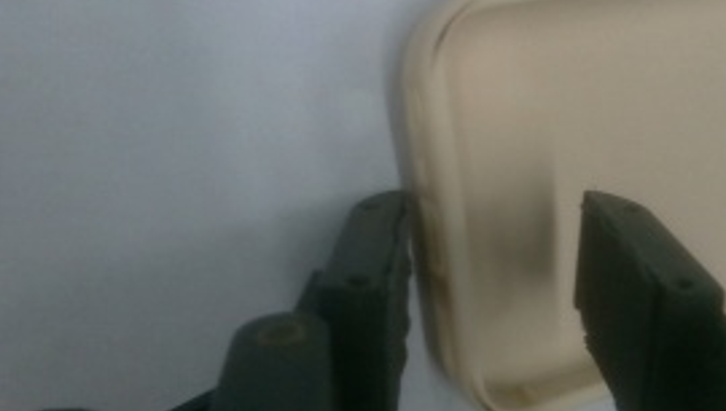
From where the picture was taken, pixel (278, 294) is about 11 centimetres away.
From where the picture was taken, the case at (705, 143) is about 11 centimetres away.
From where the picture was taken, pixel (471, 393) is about 11 centimetres away.
